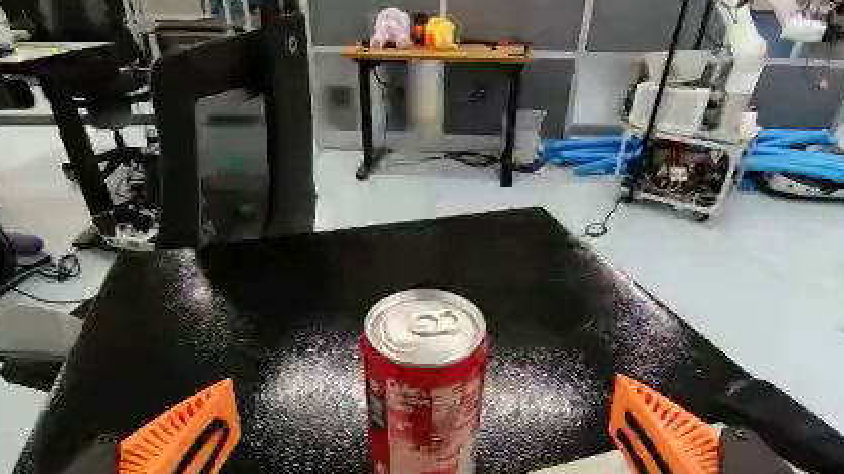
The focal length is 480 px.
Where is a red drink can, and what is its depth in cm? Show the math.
Location: (423, 408)
Edge pixels: (366, 400), (481, 400)
Size in pixels = 481 - 366 = 115 px
Real size ≈ 5.2 cm
Distance from the camera = focal length × real size / size in pixels = 480 × 5.2 / 115 = 21.7 cm
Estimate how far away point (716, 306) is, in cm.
189.0
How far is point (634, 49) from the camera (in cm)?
289.4
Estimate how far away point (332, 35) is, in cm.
299.8
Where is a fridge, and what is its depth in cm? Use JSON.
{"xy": [324, 288], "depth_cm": 43.4}
